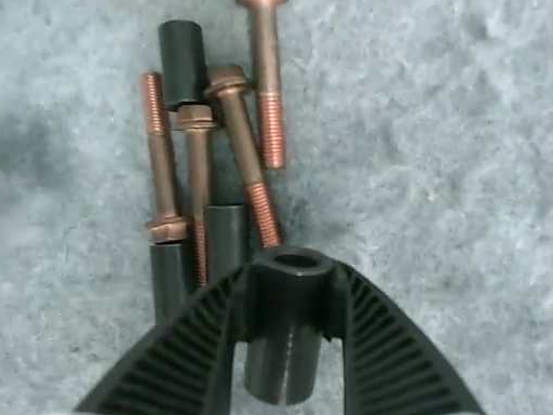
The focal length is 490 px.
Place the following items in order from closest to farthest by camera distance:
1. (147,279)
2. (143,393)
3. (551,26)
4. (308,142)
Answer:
(143,393), (551,26), (308,142), (147,279)

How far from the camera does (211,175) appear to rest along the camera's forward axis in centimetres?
20.2

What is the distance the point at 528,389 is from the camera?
154 millimetres

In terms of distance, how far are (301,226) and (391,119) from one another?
0.174 ft

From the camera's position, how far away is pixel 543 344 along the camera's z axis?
15.2 cm

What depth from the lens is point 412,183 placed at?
17.0cm

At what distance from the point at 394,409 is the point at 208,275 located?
122mm

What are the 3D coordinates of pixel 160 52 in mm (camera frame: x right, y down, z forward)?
(-48, -64, 204)

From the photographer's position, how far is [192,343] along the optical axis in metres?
0.10

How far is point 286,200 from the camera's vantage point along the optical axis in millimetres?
192

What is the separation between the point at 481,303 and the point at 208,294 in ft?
0.32

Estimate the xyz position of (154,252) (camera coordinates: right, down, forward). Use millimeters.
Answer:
(-49, 18, 204)

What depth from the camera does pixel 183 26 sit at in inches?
7.79

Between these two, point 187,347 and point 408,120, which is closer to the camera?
point 187,347

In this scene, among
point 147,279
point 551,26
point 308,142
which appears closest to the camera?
point 551,26

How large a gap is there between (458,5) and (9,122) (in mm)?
226

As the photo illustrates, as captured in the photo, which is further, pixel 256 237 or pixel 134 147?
pixel 134 147

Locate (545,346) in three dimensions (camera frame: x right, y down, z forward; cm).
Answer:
(8.6, 4.4, 15.2)

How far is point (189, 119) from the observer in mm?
195

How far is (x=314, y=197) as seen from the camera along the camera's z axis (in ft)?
0.61

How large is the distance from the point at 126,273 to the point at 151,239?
0.02 m

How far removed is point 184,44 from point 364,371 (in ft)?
0.50

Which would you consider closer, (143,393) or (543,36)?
(143,393)
